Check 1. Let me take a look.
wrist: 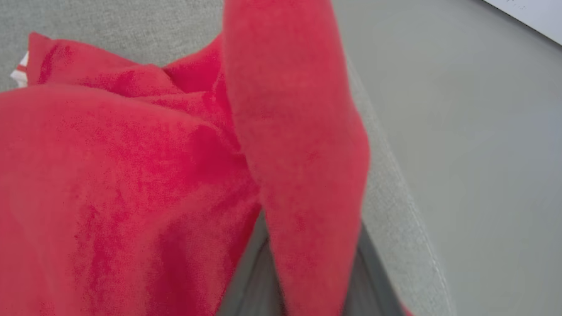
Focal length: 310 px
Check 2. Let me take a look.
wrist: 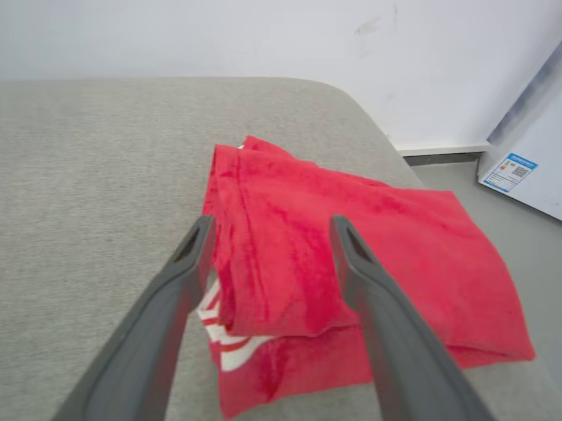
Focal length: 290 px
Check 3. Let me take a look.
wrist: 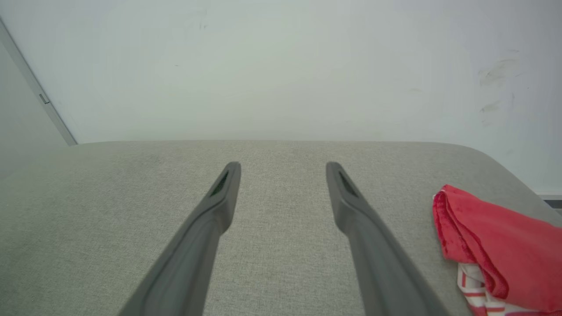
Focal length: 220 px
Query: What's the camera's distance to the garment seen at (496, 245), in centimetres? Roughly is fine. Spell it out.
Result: twenty centimetres
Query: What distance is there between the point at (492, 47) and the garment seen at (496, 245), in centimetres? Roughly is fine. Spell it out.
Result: fifty-two centimetres
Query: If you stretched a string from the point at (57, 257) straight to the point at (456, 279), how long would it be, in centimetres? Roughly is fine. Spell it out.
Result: forty-eight centimetres
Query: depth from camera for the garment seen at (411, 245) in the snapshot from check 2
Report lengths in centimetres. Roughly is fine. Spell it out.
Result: nineteen centimetres
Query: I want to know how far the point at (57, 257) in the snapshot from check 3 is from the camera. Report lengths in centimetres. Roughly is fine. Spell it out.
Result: twenty-seven centimetres
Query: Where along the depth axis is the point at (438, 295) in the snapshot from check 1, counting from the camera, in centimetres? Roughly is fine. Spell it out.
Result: twenty centimetres
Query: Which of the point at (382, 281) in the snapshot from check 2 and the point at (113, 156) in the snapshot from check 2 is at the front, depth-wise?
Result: the point at (382, 281) in the snapshot from check 2
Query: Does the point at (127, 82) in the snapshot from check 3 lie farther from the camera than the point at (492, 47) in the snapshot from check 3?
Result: yes
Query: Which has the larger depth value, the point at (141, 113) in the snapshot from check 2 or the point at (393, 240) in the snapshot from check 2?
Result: the point at (141, 113) in the snapshot from check 2
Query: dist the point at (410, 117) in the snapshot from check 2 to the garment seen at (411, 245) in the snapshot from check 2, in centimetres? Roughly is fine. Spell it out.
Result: sixty-four centimetres
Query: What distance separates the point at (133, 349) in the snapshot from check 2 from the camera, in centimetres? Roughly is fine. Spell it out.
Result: six centimetres
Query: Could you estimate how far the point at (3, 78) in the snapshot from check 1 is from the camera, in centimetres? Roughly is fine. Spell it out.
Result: seventeen centimetres
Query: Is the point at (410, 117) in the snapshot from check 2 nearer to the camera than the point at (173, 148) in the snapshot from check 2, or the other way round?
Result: the point at (173, 148) in the snapshot from check 2
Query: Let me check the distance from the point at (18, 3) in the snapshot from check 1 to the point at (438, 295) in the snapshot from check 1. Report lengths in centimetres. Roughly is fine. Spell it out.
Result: thirty-two centimetres
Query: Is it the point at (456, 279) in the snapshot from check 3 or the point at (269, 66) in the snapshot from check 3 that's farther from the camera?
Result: the point at (269, 66) in the snapshot from check 3
